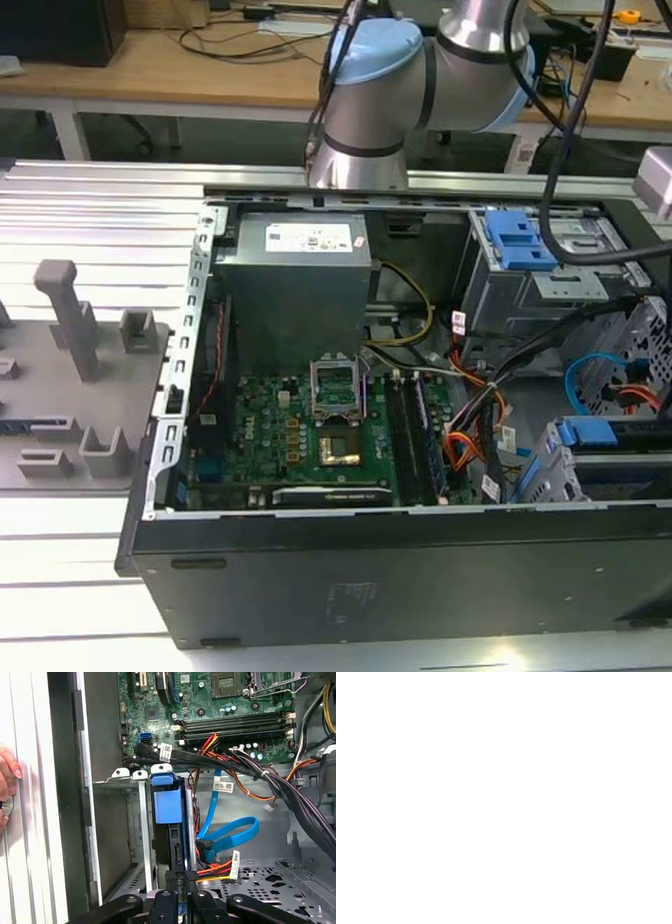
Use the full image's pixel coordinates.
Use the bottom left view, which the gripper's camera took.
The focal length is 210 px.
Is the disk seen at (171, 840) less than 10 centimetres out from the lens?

no

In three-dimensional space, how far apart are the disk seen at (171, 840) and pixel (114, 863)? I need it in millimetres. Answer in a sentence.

The disk seen at (171, 840) and pixel (114, 863) are 106 millimetres apart.

